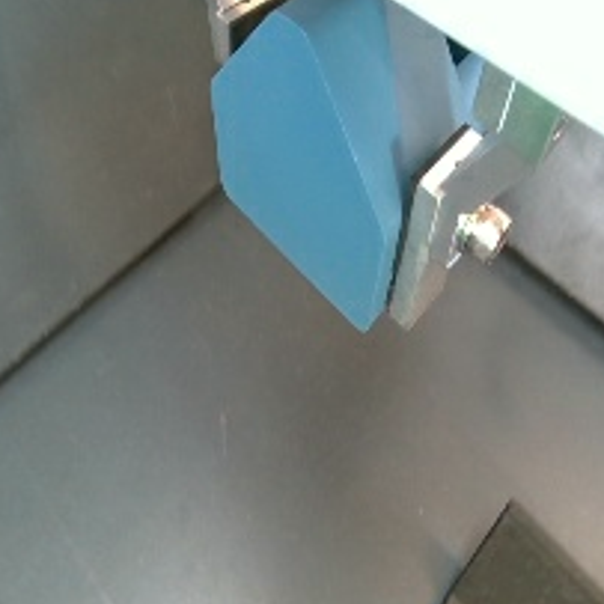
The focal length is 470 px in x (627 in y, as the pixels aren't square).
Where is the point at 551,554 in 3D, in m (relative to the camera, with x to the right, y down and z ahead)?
(0.096, 0.073, 0.178)

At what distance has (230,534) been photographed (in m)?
0.210

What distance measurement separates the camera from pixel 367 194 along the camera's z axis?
0.114m

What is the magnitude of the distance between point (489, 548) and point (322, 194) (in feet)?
0.445

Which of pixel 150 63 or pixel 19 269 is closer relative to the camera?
pixel 19 269

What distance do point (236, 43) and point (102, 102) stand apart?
128mm

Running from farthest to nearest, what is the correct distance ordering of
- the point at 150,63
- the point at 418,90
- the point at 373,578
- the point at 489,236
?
the point at 150,63
the point at 373,578
the point at 418,90
the point at 489,236

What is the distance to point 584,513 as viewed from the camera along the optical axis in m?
0.223

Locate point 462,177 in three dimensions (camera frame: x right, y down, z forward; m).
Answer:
(0.035, -0.021, 0.103)

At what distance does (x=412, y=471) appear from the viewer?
0.227 m

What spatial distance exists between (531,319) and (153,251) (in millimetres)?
223

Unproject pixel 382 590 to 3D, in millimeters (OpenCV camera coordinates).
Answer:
(35, 95, 203)

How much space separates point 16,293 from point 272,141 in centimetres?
16.7

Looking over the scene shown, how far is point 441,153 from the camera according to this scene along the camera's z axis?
111mm

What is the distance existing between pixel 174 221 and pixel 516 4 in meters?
0.235

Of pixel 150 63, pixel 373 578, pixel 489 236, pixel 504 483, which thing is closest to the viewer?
pixel 489 236

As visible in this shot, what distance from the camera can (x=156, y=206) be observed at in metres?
0.267

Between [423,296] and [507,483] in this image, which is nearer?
[423,296]

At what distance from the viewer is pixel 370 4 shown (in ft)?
0.395

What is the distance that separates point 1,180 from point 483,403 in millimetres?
256

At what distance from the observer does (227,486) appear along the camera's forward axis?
0.716 feet

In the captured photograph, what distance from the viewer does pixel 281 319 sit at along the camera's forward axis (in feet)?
0.853

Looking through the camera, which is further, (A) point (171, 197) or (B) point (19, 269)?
(A) point (171, 197)
